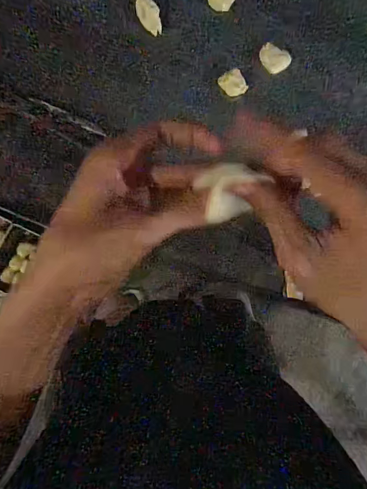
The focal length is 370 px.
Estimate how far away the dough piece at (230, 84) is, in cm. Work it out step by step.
Edge pixels: (226, 71), (238, 96)
Physical size ≈ 4.5 cm
Apparent size = sqrt((238 - 226)^2 + (96 - 71)^2) = 28 px
Distance = focal length * physical size / apparent size = 370 * 4.5 / 28 = 59.5 cm
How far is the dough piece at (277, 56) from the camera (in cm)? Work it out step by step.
Edge pixels: (259, 50), (290, 64)
Physical size ≈ 5.6 cm
Apparent size = sqrt((290 - 259)^2 + (64 - 50)^2) = 34 px
Distance = focal length * physical size / apparent size = 370 * 5.6 / 34 = 60.9 cm
